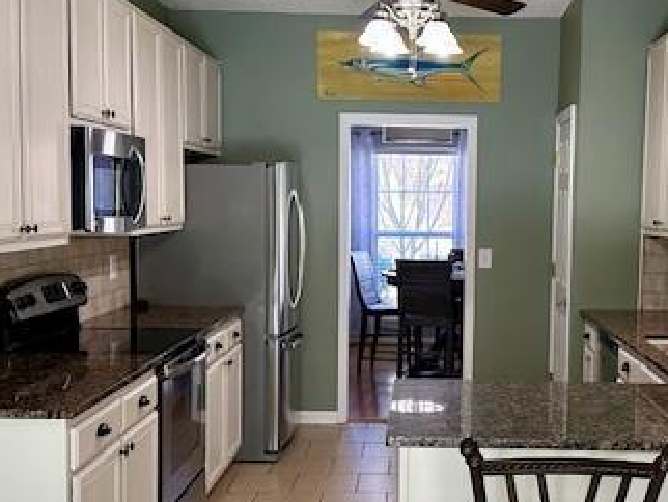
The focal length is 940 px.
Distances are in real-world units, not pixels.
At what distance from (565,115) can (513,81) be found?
55cm

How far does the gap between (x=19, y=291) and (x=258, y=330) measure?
1.74m

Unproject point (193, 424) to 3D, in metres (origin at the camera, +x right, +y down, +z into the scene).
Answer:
(-0.59, 0.74, 4.08)

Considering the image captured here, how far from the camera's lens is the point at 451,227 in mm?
9754

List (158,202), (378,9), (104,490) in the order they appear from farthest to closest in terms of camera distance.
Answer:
(158,202) > (378,9) > (104,490)

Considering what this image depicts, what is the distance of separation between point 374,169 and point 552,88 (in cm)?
404

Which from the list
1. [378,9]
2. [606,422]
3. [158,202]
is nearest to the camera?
[606,422]

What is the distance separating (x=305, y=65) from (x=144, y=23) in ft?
5.65

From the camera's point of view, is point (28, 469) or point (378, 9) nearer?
point (28, 469)

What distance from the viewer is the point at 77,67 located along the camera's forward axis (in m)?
3.55

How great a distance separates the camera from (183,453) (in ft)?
12.8

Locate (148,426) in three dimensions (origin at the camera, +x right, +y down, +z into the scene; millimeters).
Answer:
(-664, 634, 3469)

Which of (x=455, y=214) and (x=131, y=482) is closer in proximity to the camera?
(x=131, y=482)

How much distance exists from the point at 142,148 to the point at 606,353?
2285mm

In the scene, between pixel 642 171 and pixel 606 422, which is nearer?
pixel 606 422

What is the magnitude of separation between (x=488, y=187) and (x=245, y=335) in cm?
181

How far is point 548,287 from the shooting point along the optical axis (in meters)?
5.84

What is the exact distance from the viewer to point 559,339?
17.8 feet

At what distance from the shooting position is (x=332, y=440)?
565 cm

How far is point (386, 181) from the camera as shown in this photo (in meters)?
9.78

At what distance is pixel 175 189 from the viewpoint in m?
4.88

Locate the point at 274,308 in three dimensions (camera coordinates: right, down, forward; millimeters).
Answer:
(-319, 315, 5233)

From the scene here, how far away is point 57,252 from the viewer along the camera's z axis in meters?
4.31
